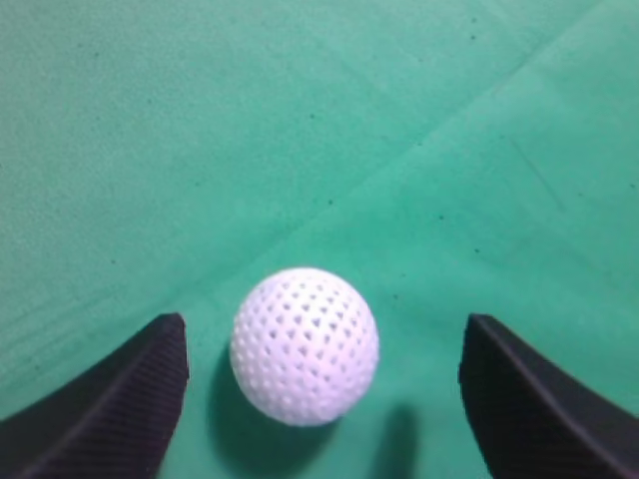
To bring the fingertips to the ball, the gripper must move 0.2 inches to the left, 0.1 inches up and 0.0 inches back.
